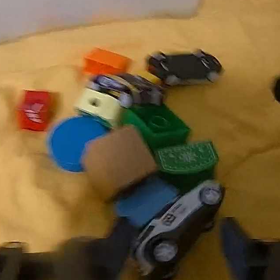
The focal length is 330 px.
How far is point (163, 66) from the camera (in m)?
0.245
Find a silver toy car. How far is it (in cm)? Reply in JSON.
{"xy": [181, 225], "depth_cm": 13.9}
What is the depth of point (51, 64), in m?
0.250
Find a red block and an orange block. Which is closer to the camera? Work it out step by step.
Red block: pixel (36, 109), depth ≈ 20.1 cm
Orange block: pixel (106, 61), depth ≈ 24.2 cm
Depths: 20.1 < 24.2
Closer to the camera: red block
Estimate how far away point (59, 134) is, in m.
0.196
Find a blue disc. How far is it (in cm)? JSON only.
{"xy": [73, 142], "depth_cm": 19.5}
